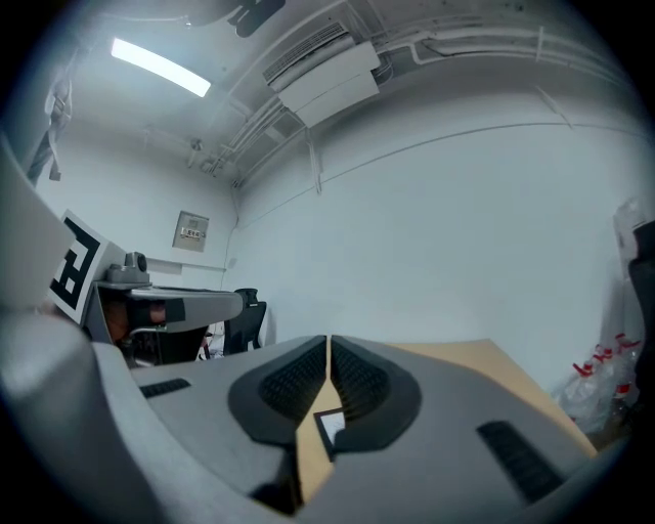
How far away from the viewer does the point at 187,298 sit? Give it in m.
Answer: about 0.086 meters
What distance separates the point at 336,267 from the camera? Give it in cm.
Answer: about 107.2 centimeters
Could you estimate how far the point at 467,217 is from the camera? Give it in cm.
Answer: about 64.5 centimeters
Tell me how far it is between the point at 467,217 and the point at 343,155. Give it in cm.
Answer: about 106.8 centimeters
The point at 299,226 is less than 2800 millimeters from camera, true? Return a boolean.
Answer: true
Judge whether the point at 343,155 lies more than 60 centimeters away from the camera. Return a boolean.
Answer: true
